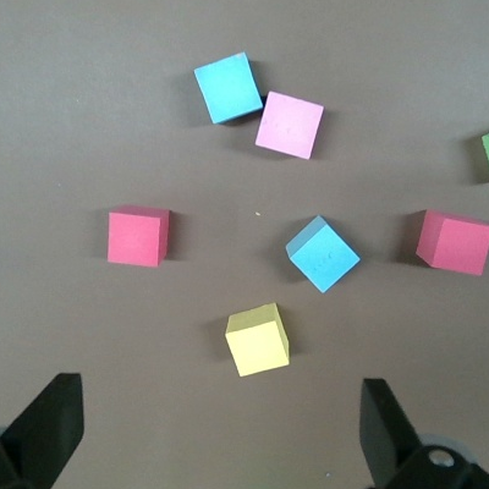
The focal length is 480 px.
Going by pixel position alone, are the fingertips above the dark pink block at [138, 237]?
no
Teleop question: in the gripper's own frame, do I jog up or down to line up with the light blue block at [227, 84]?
up
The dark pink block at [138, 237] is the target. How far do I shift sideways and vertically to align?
12.1 centimetres to the left / 1.3 centimetres up
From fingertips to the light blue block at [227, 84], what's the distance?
40.9 centimetres
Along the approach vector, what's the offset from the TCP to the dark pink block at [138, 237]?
38.3 centimetres
